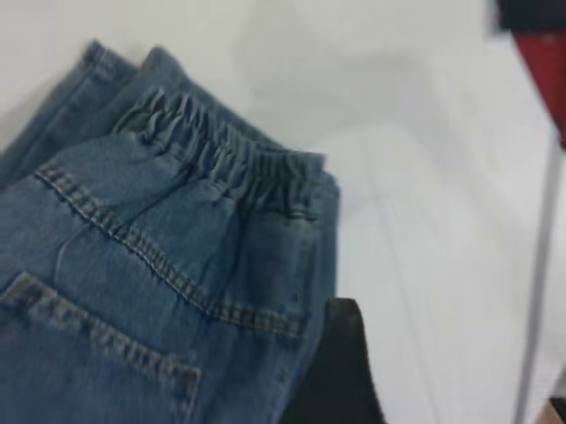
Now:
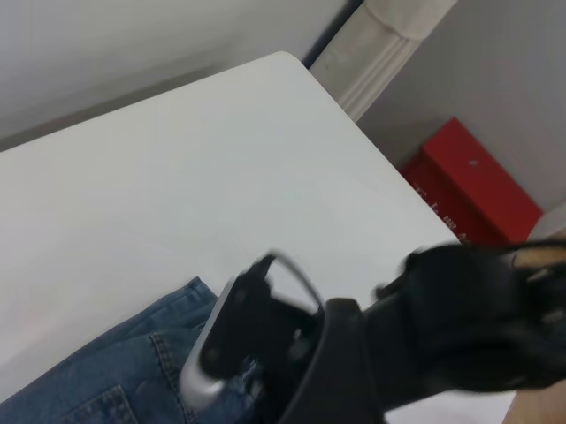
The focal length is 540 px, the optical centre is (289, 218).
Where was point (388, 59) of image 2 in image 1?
out of view
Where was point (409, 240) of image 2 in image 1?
[499, 123]
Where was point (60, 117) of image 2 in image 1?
out of view
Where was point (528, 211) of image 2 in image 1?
out of view
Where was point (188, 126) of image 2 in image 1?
out of view
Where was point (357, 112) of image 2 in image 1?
out of view
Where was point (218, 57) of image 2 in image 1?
out of view
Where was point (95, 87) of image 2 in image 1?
out of view
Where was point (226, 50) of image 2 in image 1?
out of view
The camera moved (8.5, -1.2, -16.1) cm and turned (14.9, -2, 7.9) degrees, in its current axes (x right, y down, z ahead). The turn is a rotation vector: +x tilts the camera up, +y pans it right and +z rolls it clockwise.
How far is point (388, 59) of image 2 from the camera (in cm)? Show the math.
Match in image 1: out of view, so can't triangulate
Depth ≈ 134.8 cm
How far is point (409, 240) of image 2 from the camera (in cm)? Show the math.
Match in image 1: (499, 123)
Lens distortion: small
Without the rotation = (499, 123) rotated by (-14.9, 2, -7.9) degrees = (512, 235)
Parallax in x = 512 - 409 = 103 px
Pixels from centre = 512 - 289 = 223 px
Depth = (focal length · move right - pixels from centre · move ahead) / parallax = (540 · 8.5 - 223 · (-16.1)) / 103 = (4590 - (-3590.3)) / 103 = 8180.3 / 103 = 79.4 cm
